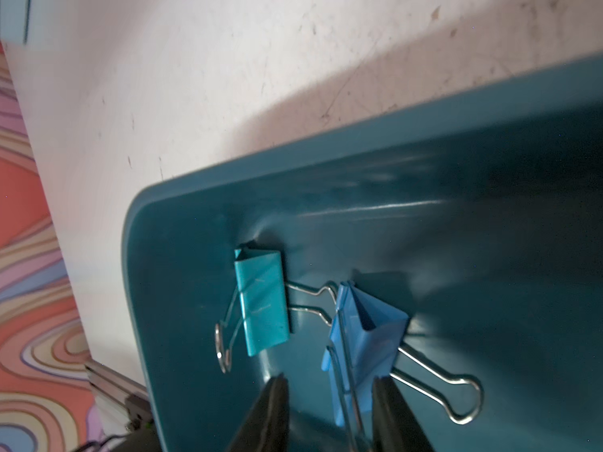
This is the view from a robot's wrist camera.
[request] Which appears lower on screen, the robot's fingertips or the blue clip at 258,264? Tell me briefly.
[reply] The robot's fingertips are lower in the image.
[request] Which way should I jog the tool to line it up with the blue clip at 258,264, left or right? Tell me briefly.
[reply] left
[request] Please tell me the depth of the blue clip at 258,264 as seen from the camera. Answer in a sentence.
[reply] The depth is 15.0 centimetres.
